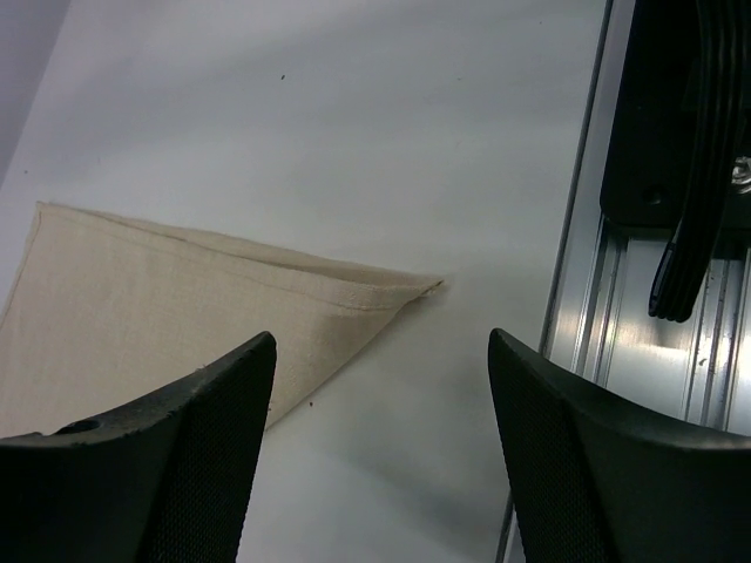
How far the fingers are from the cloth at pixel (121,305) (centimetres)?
24.9 cm
